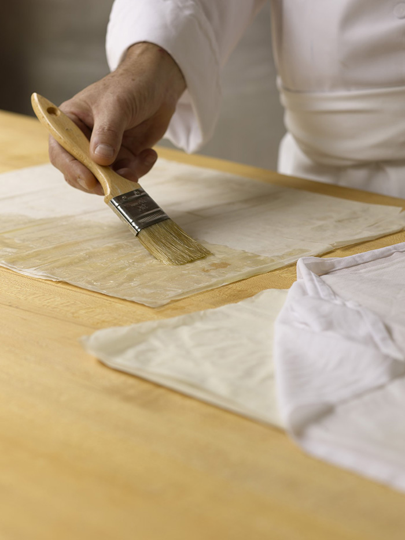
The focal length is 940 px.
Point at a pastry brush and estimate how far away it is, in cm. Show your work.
Position in the image: (123, 194)
Edges: (31, 97), (189, 261)
Size in the image = √((189 - 31)² + (261 - 97)²) = 228 px
Real size ≈ 19.7 cm
Depth = focal length × real size / size in the image = 940 × 19.7 / 228 = 81.2 cm
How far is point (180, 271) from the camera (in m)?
0.75
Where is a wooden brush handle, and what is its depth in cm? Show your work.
Position in the image: (78, 146)
Edges: (31, 96), (122, 193)
Size in the image = √((122 - 31)² + (193 - 96)²) = 133 px
Real size ≈ 12.2 cm
Depth = focal length × real size / size in the image = 940 × 12.2 / 133 = 86.2 cm
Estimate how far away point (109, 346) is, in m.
0.62
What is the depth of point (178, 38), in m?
0.94
